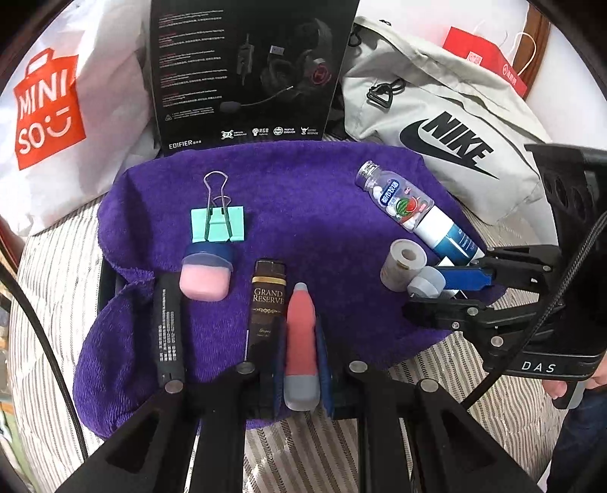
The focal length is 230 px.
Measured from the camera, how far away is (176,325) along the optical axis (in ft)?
0.411

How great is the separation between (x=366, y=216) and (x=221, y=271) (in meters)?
0.143

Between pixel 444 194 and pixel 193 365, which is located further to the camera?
pixel 444 194

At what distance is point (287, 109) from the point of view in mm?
231

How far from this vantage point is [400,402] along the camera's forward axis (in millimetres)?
63

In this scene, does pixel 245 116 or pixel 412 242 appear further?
pixel 245 116

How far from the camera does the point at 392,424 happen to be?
1.97 inches

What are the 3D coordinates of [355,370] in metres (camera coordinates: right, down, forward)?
(0.020, 0.038, 0.076)

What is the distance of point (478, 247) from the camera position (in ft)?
0.572

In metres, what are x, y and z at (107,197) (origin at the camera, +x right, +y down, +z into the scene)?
(-0.164, -0.056, 0.142)

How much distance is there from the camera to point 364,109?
0.798 feet

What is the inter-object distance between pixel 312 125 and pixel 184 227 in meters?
0.204

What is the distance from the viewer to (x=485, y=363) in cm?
8.4

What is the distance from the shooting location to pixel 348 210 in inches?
8.41

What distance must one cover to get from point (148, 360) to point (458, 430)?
6.13 inches

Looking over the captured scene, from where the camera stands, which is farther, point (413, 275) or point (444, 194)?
point (444, 194)

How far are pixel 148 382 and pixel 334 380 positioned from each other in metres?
0.106
